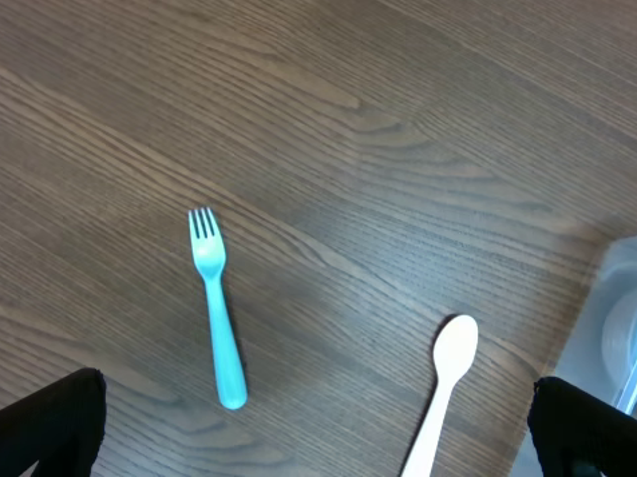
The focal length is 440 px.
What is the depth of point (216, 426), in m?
0.342
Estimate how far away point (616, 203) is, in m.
0.371
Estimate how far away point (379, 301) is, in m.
0.355
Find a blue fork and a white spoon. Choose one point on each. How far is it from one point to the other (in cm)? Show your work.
Blue fork: pixel (208, 245), depth ≈ 34.4 cm
White spoon: pixel (455, 348), depth ≈ 34.6 cm
Gap in the image plane ≈ 21.3 cm
Depth gap = 34.6 - 34.4 = 0.2 cm
Distance = √(gap in the image plane² + depth gap²) = √(21.3² + 0.2²) = 21.3 cm
